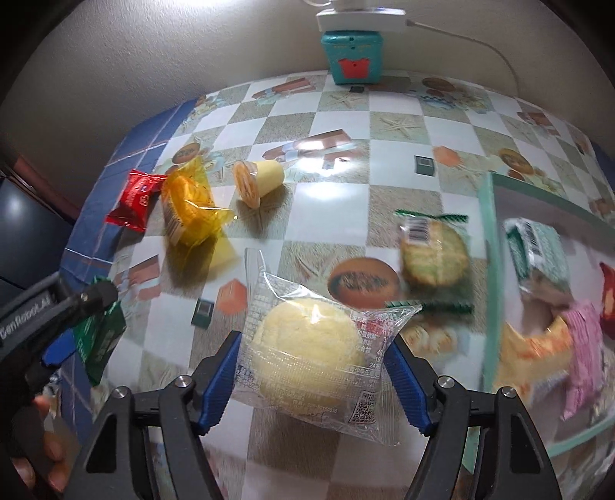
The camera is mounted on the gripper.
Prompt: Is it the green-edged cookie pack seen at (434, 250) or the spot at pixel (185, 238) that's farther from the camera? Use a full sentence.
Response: Given the green-edged cookie pack seen at (434, 250) and the spot at pixel (185, 238), the farther one from the lens is the spot at pixel (185, 238).

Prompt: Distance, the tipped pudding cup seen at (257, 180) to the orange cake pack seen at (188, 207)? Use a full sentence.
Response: The distance separating the tipped pudding cup seen at (257, 180) and the orange cake pack seen at (188, 207) is roughly 6.4 cm.

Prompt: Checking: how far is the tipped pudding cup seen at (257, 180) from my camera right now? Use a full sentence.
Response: In camera coordinates, the tipped pudding cup seen at (257, 180) has a depth of 17.6 cm.

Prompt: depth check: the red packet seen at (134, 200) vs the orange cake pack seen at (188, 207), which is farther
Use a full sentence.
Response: In terms of distance to the camera, between the red packet seen at (134, 200) and the orange cake pack seen at (188, 207) the larger belongs to the red packet.

